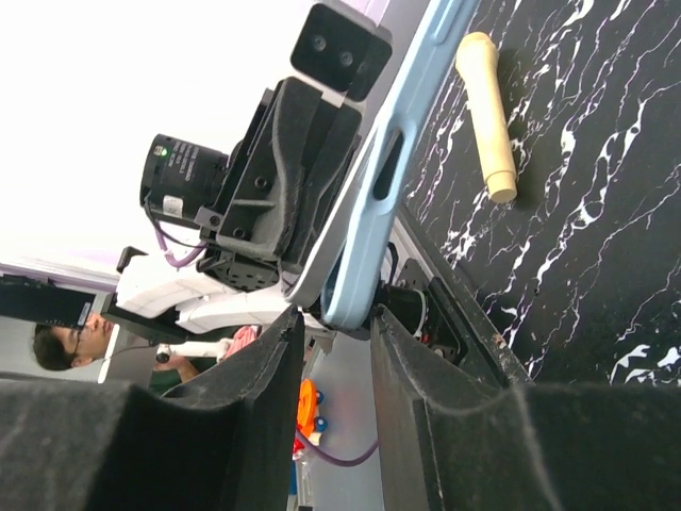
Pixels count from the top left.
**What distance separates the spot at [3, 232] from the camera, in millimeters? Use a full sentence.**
The spot at [3, 232] appears at a camera distance of 711 mm.

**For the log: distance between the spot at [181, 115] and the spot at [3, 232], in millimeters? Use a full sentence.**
The actual distance between the spot at [181, 115] and the spot at [3, 232] is close to 379 mm.

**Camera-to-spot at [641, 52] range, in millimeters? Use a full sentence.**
The spot at [641, 52] lies at roughly 315 mm from the camera.

